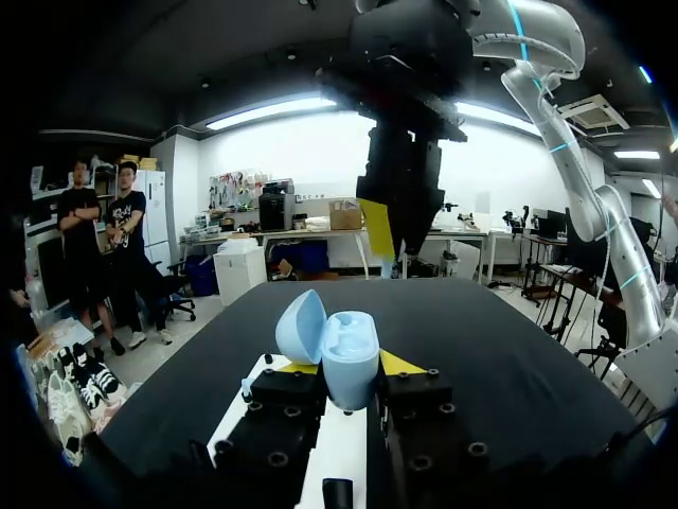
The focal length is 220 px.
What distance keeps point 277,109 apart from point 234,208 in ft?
5.291

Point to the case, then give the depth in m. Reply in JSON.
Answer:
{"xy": [349, 360], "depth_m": 0.088}

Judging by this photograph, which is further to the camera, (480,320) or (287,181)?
(287,181)

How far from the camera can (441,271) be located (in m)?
2.873

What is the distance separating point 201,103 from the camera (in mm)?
1949

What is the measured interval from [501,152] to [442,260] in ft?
6.880

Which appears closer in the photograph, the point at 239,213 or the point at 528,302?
the point at 528,302

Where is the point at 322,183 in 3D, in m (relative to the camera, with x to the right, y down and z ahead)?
(-0.441, -1.151, 2.932)

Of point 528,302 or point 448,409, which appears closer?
point 448,409

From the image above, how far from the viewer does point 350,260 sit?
319.3 cm

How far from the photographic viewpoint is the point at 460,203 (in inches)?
112.60

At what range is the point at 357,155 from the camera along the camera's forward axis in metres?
2.829

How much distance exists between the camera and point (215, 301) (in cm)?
234.7

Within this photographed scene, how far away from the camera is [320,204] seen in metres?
2.929

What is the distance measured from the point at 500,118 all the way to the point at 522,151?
0.836m

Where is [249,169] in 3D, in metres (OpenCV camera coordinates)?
(-1.609, -1.502, 2.927)

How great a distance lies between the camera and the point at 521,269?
298.2 centimetres

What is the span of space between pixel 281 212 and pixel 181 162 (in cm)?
215.5
